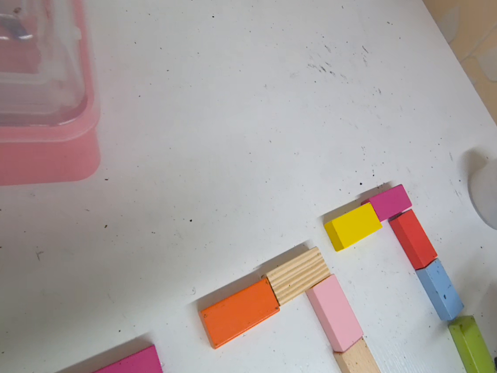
Prompt: Tell me if the pink block at (328, 299) would slide into a 6 centimetres opening without touching the sides.
Response: yes

Prompt: I want the one farther from the camera, the yellow block at (357, 224) or the pink block at (328, 299).
Response: The more distant is the yellow block.

Prompt: Where along the depth axis is the blue block at (433, 277), counting from the camera?
Response: The depth is 33.5 centimetres.

Prompt: Distance from the green block at (477, 361) to the yellow block at (357, 224)?
Response: Approximately 19.8 centimetres.

Prompt: Pick the farther one: the green block at (477, 361) or the magenta block at (140, 368).
Response: The green block lies farther out.

